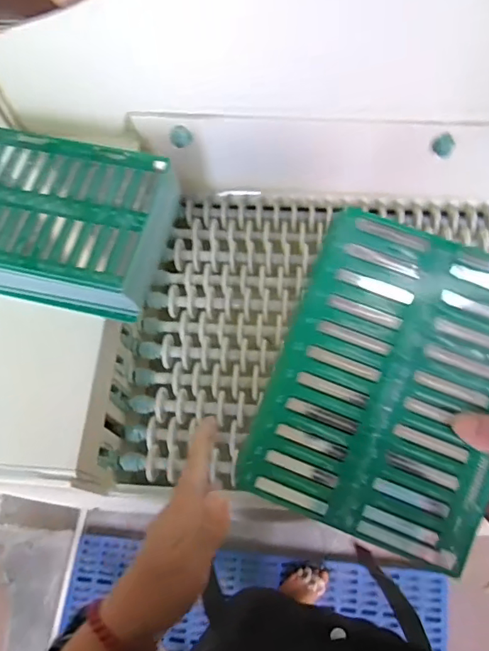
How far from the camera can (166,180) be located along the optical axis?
538mm

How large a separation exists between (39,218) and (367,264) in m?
0.339

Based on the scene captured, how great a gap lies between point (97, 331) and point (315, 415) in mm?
279

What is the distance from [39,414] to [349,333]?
31.7 centimetres

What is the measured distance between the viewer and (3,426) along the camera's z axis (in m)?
0.488

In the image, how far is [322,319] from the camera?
0.343 m

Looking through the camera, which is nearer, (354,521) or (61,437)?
(354,521)

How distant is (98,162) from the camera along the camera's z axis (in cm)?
54.0

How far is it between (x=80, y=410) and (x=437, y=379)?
0.332 m

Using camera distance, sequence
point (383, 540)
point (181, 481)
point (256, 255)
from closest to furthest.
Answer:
point (383, 540)
point (181, 481)
point (256, 255)

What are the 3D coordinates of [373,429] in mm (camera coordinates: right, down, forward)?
(86, 70, 324)

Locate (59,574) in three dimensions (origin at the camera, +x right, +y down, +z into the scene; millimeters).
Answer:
(-516, 699, 1374)

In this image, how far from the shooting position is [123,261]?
1.608 feet

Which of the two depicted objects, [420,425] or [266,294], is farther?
[266,294]

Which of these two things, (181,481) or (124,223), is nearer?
(181,481)

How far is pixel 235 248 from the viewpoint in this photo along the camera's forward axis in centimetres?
67.9

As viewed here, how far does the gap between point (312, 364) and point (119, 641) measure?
21.0cm

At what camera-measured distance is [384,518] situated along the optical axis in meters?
0.313

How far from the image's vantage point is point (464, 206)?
26.92 inches

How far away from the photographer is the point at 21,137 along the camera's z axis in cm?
57.0

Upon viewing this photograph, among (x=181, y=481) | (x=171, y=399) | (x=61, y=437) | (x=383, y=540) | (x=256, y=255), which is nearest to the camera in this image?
(x=383, y=540)

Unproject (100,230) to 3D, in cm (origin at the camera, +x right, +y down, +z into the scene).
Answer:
(-13.9, -9.1, 51.0)

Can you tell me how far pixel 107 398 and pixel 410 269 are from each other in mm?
350
